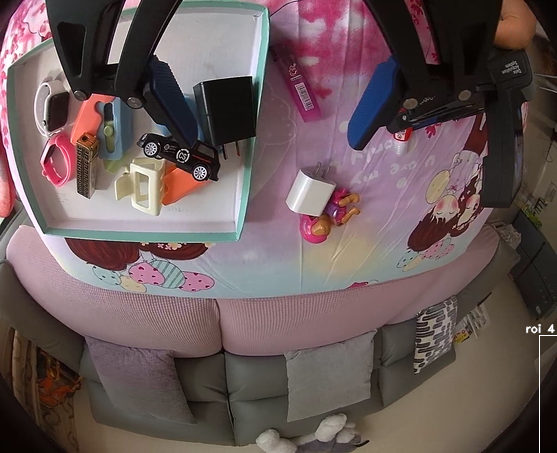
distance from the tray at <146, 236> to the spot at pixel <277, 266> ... 7.7 inches.
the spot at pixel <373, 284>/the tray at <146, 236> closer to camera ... The tray at <146, 236>.
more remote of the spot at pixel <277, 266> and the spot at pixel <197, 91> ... The spot at pixel <277, 266>.
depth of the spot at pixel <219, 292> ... 13.7 inches.
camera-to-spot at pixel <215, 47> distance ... 5.5 inches.
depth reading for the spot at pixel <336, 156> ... 9.0 inches.
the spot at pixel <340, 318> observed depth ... 21.4 inches.
